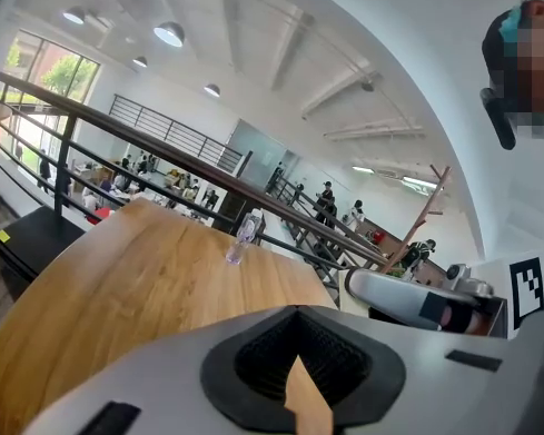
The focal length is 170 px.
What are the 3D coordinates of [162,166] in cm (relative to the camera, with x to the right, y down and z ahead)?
(-417.6, -194.2, 589.0)

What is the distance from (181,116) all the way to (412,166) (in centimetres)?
708.3

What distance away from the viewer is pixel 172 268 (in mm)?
464

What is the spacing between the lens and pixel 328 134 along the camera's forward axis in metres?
5.425

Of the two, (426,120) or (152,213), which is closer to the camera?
(152,213)

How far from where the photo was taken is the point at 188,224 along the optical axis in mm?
714

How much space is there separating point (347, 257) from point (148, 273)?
6.417 ft

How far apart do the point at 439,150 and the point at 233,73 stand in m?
6.164

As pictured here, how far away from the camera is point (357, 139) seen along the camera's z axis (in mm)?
4507

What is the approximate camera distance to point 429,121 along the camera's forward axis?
2.689ft

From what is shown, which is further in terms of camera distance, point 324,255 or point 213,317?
point 324,255

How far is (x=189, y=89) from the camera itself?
183.45 inches

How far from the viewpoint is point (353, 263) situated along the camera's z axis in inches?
65.54

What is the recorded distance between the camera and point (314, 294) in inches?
27.89

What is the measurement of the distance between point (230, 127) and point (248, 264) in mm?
6044

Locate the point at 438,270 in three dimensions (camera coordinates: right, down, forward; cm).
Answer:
(393.3, 127.1, 271.9)

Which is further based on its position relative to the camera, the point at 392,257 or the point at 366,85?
the point at 366,85

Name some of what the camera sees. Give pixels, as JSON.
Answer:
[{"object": "clear bottle", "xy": [239, 237]}, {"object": "counter", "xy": [134, 274]}]
